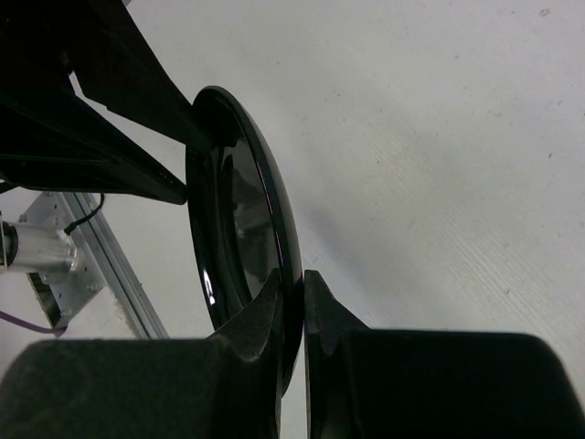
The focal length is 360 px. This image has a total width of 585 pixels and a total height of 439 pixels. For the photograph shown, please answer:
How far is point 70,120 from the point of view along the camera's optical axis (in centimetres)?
13.5

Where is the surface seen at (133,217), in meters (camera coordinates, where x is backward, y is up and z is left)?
(-0.487, 0.006, 0.222)

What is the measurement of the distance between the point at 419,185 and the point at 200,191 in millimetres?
226

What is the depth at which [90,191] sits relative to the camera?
17.5cm

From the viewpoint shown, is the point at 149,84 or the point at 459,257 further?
the point at 459,257

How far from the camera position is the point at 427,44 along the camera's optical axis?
374mm

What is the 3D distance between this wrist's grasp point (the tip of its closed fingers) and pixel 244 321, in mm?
59

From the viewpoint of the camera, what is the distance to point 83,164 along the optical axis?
169 millimetres

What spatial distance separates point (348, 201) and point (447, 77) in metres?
0.160

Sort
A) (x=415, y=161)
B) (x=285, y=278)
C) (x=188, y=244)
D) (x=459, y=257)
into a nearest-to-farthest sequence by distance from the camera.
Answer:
(x=285, y=278), (x=459, y=257), (x=415, y=161), (x=188, y=244)

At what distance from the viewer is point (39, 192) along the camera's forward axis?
549mm

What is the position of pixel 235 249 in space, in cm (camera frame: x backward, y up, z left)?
(-22.1, -1.7, 3.8)

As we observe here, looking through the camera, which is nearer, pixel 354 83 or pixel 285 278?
pixel 285 278

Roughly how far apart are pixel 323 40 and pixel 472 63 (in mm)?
167

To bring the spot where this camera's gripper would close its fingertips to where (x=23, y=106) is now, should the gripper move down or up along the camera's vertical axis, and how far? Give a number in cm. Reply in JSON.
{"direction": "up", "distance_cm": 6.3}

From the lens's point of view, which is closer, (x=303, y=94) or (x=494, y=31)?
(x=494, y=31)

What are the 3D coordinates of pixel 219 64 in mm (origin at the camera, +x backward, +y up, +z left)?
(-469, 207, 101)

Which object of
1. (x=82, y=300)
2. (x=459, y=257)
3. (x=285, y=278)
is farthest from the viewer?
(x=82, y=300)

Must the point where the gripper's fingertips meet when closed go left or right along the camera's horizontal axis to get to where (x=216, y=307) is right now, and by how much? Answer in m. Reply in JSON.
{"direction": "left", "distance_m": 0.048}

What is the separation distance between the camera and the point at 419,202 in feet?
1.169

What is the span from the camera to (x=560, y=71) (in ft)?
1.070

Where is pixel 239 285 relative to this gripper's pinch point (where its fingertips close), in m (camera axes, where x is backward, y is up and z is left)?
(-0.068, -0.015, 0.032)

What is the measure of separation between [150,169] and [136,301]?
360 mm

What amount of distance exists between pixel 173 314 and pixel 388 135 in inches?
12.92

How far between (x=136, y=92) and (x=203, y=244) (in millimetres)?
98

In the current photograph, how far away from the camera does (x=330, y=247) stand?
1.256 ft

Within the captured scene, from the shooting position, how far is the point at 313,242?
15.36 inches
